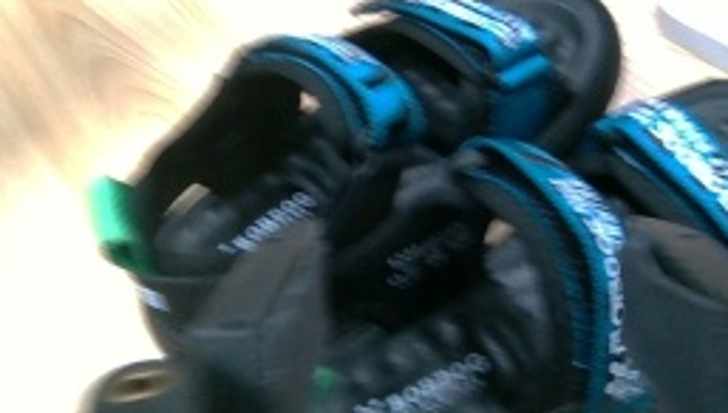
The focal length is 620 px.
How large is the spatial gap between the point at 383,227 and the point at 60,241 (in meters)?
0.16

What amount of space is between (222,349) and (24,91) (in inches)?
11.73

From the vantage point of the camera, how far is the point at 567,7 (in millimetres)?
206

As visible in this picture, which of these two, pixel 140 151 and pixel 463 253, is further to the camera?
pixel 140 151

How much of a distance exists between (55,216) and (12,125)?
0.213 ft

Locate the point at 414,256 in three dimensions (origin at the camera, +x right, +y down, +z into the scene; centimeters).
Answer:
(1.5, 1.4, 17.3)

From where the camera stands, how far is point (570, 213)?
0.485 ft

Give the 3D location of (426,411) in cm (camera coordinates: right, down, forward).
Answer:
(1.6, 5.1, 14.9)

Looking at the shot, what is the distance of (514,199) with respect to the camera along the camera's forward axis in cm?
15.8

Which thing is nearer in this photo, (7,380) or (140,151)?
(7,380)

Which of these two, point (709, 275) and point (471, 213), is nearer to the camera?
point (709, 275)

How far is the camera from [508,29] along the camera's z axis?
0.18 metres

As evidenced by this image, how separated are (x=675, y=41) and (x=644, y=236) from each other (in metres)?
0.18

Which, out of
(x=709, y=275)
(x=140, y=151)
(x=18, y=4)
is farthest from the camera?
(x=18, y=4)

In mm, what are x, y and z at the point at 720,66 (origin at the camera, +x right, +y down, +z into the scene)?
(136, -53, 222)

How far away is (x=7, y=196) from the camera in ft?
0.94

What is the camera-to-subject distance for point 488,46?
180 mm

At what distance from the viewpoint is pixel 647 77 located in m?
0.23

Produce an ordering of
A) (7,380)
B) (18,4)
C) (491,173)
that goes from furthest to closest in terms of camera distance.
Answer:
(18,4) → (7,380) → (491,173)

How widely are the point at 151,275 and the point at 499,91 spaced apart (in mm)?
110

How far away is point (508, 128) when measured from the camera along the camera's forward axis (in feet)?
0.63

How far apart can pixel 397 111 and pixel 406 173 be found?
0.062ft

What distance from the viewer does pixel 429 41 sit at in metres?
0.19
